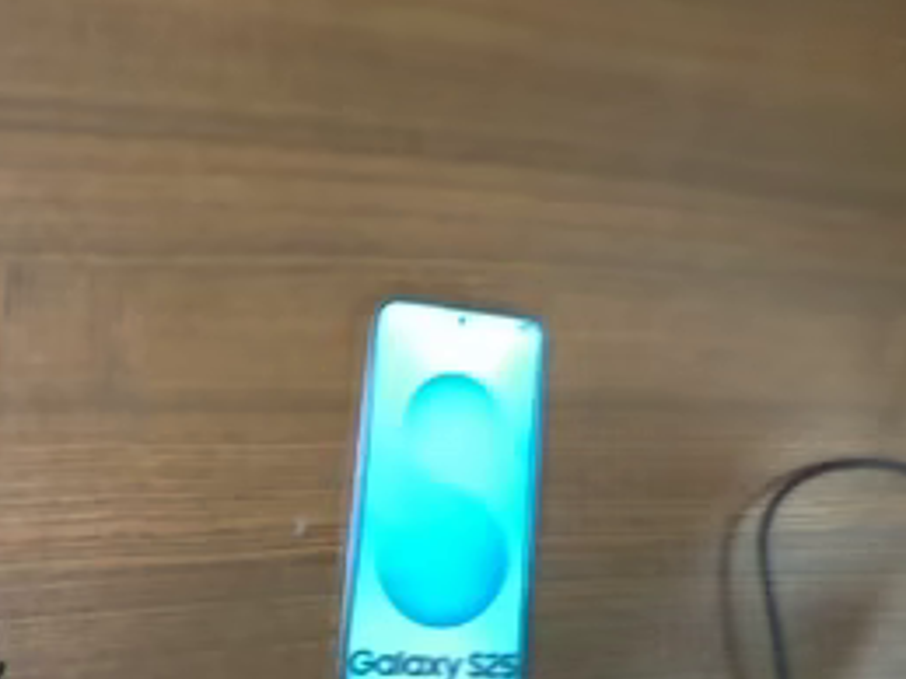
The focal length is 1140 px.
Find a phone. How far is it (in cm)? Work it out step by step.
Pixel: (453, 376)
Edge pixels: (354, 497), (532, 510)
Span in the image = √((532 - 354)² + (510 - 497)²) = 178 px
True span ≈ 7.0 cm
Depth = focal length · true span / span in the image = 1140 · 7.0 / 178 = 44.8 cm
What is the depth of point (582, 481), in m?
0.462
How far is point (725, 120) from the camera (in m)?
0.529
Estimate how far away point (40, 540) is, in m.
0.377
